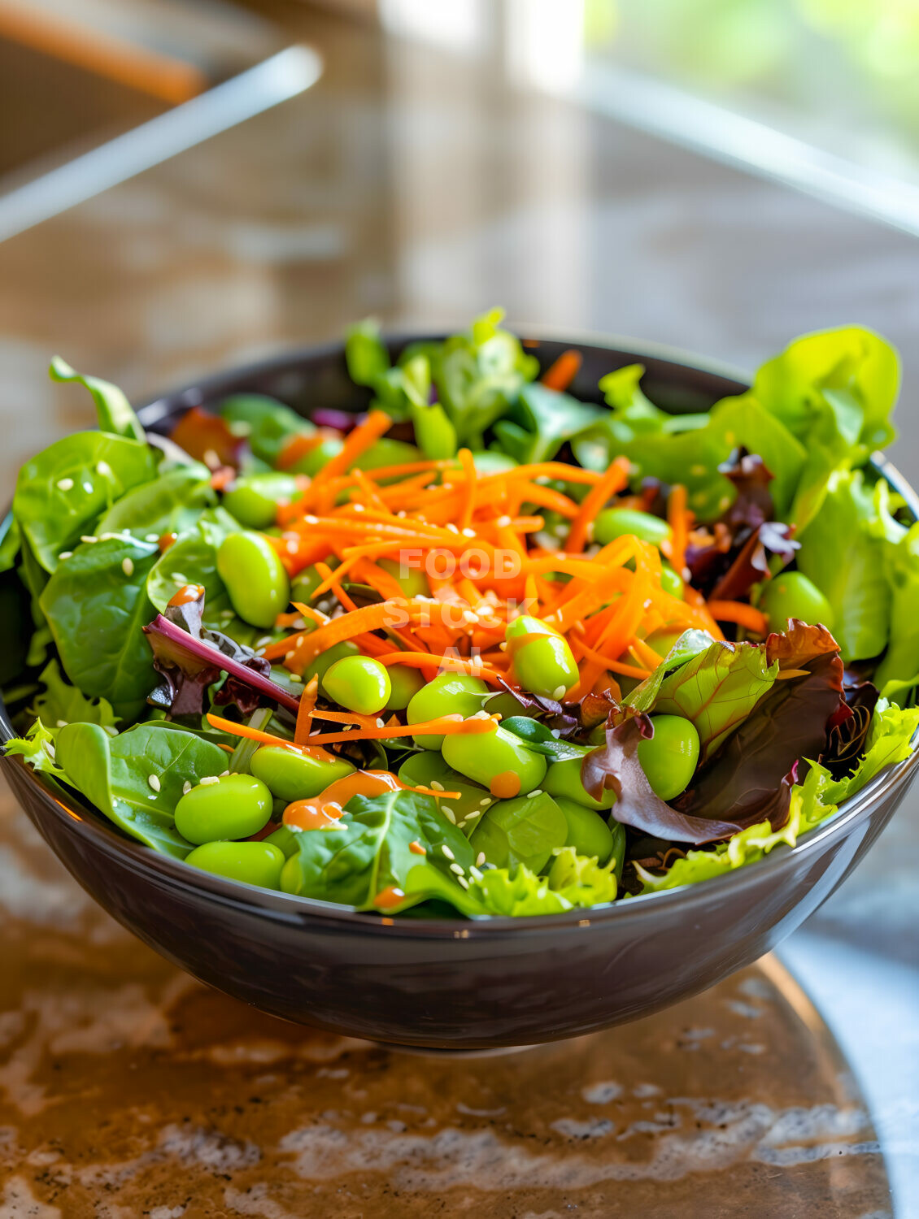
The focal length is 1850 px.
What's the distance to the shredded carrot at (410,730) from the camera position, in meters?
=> That's 0.359 m.
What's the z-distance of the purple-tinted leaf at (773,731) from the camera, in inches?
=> Estimated at 14.4 in.
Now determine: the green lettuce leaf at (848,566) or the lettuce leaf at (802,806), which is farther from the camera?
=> The green lettuce leaf is further away.
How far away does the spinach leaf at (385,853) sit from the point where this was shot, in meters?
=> Looks like 0.334 m.
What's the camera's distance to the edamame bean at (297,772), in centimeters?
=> Looks like 35.8 cm.
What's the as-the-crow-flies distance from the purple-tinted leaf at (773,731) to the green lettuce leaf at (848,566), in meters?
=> About 0.064 m apart.
